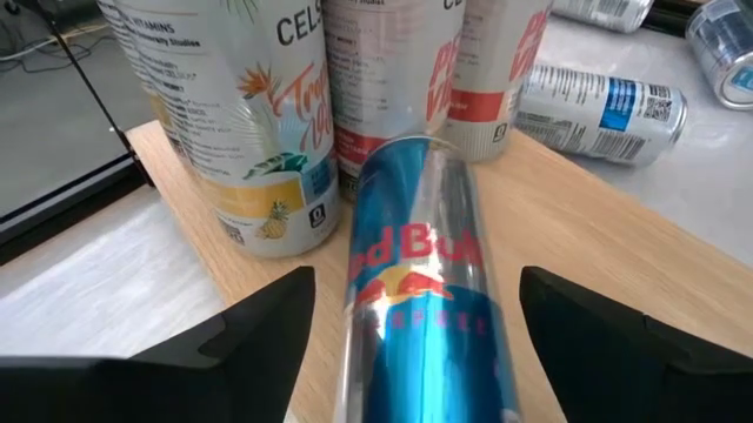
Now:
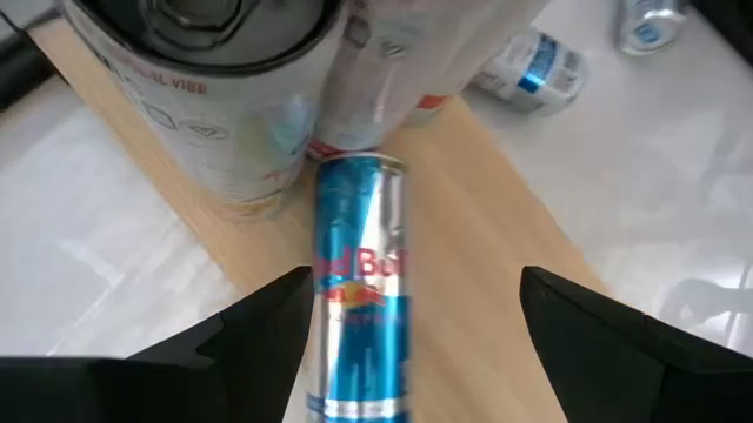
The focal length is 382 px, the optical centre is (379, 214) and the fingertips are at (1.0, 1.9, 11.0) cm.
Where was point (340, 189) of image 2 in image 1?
[377, 174]
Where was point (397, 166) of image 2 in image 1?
[448, 144]
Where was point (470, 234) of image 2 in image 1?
[585, 266]
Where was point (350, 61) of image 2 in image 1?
out of view
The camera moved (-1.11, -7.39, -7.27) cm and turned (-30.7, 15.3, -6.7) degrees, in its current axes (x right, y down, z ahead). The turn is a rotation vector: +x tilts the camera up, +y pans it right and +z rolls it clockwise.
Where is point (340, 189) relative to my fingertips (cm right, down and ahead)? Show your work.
Same point in image 1: (377, 174)
Lens distortion: small
Without the rotation = (377, 174) rotated by (30.7, -15.3, 6.7) degrees = (277, -86)
Disparity in y = -86 − 189 = -275 px
Pixels from centre = -86 − 214 = -300 px
Depth = (focal length × move down − pixels from centre × move ahead) / disparity = (382 × (-7.39) − (-300) × (-7.27)) / (-275) = (-2822.98 − 2181) / (-275) = -5003.98 / (-275) = 18.2 cm
Right of the camera = (x − centre x) × depth / focal length = (340 − 379) × 18.2 / 382 = -1.9 cm
Down from the camera = (y − centre y) × depth / focal length = (189 − 214) × 18.2 / 382 = -1.2 cm
Offset = (right, down, depth) − fingertips = (-1.9, -1.2, 18.2) − (1.0, 1.9, 11.0) = (-2.9, -3.1, 7.2) cm
Is that point where the fingertips would close? no
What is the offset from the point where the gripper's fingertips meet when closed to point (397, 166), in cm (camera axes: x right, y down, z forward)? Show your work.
Same point in image 1: (448, 144)
Lens distortion: small
Without the rotation = (448, 144) rotated by (30.7, -15.3, 6.7) degrees = (372, -110)
Disparity in y = -110 − 166 = -276 px
Pixels from centre = -110 − 214 = -324 px
Depth = (focal length × move down − pixels from centre × move ahead) / disparity = (382 × (-7.39) − (-324) × (-7.27)) / (-276) = (-2822.98 − 2355.48) / (-276) = -5178.46 / (-276) = 18.8 cm
Right of the camera = (x − centre x) × depth / focal length = (397 − 379) × 18.8 / 382 = 0.9 cm
Down from the camera = (y − centre y) × depth / focal length = (166 − 214) × 18.8 / 382 = -2.4 cm
Offset = (right, down, depth) − fingertips = (0.9, -2.4, 18.8) − (1.0, 1.9, 11.0) = (-0.1, -4.3, 7.8) cm
Is that point where the fingertips would close? no
